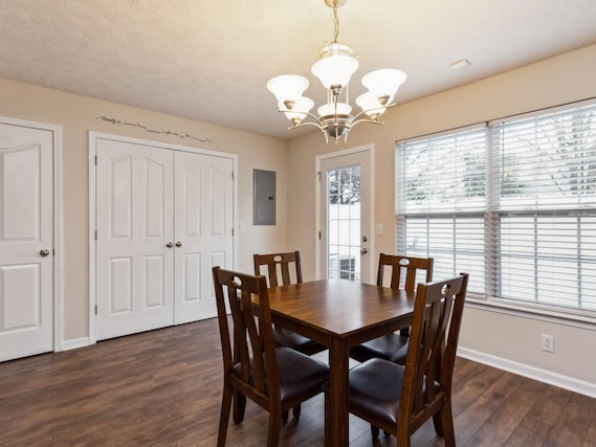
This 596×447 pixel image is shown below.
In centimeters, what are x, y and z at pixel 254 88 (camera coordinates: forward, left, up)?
(300, 40, 123)

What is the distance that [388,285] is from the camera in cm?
345

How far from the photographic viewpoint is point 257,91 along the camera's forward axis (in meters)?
3.07

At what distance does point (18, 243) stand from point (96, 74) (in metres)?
1.60

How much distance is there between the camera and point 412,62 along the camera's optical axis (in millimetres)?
2501

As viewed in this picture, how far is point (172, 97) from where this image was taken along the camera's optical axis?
3.24m

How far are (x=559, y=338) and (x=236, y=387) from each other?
2336 mm

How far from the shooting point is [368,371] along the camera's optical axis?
1.62 m

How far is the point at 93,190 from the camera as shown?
326cm

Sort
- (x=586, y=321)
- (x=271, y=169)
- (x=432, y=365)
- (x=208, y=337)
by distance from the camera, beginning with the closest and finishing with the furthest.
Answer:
(x=432, y=365)
(x=586, y=321)
(x=208, y=337)
(x=271, y=169)

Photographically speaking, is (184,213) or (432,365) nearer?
(432,365)

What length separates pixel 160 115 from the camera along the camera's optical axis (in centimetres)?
369

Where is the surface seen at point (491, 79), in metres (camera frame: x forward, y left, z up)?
(2.73, -1.62, 1.21)

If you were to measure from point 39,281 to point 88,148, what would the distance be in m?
1.31

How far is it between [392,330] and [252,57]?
210 cm

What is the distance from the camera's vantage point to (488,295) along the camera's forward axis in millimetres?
2779

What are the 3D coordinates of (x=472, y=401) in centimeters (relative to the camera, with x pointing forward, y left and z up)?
(216, -116, -118)

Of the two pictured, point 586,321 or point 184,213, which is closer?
point 586,321

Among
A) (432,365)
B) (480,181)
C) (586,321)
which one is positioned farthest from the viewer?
(480,181)

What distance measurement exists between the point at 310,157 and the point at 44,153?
9.34 feet

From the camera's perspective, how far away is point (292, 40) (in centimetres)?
221

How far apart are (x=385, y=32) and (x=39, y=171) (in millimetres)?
3102
